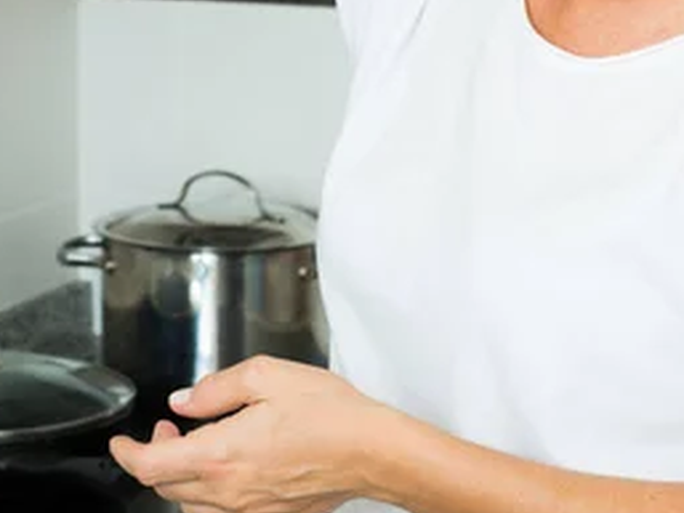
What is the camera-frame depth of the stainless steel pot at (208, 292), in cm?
214.6
